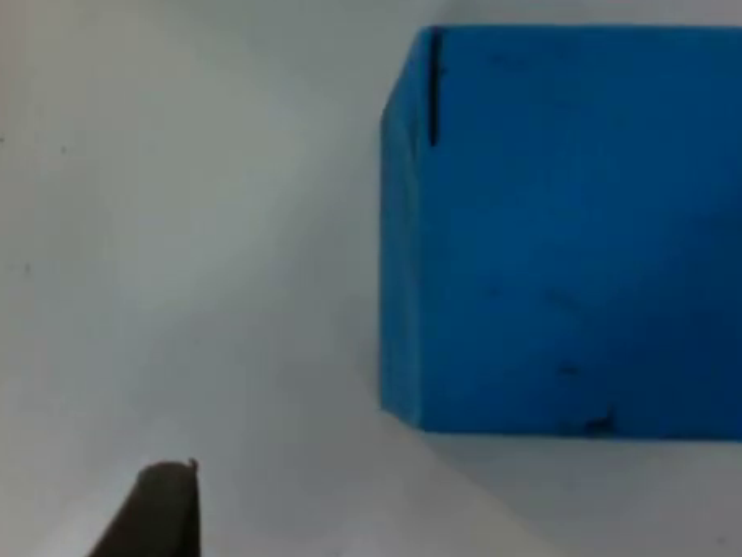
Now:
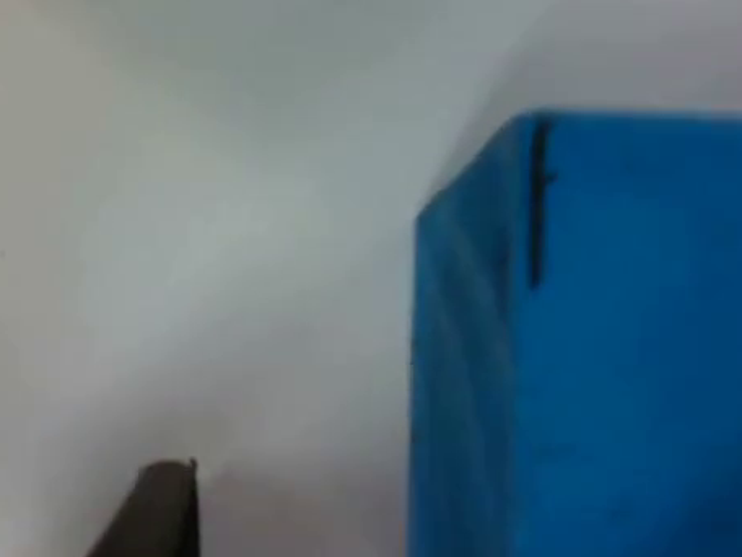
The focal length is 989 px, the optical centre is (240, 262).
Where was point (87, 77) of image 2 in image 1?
[127, 16]
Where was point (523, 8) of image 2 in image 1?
out of view
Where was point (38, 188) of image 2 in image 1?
[92, 105]
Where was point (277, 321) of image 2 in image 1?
[280, 206]
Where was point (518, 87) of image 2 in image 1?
[471, 15]
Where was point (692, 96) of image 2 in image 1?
[612, 19]
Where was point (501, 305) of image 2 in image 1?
[420, 167]
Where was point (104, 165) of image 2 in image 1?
[143, 86]
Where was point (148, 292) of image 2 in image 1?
[179, 185]
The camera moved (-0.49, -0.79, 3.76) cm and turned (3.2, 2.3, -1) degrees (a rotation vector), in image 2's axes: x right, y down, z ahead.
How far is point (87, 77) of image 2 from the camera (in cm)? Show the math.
Same point in image 1: (127, 16)
Lens distortion: small
With the camera's turn undone = (127, 16) rotated by (-3.2, -2.3, 1) degrees = (92, 71)
Shift in y = 71 - 77 = -6 px, too small to triangulate
Estimated depth ~ 13.5 cm
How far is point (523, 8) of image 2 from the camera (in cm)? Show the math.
Same point in image 1: out of view, so can't triangulate
Estimated depth ~ 13.8 cm
